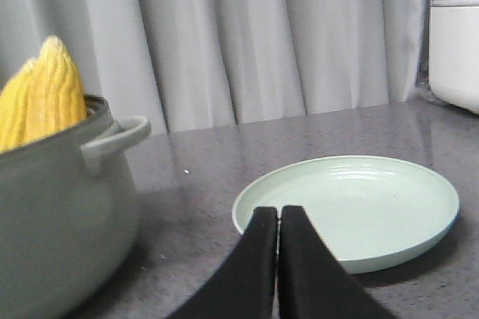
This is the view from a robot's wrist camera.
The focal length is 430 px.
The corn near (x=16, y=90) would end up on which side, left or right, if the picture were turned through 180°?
right
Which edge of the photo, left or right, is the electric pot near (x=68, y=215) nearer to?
left
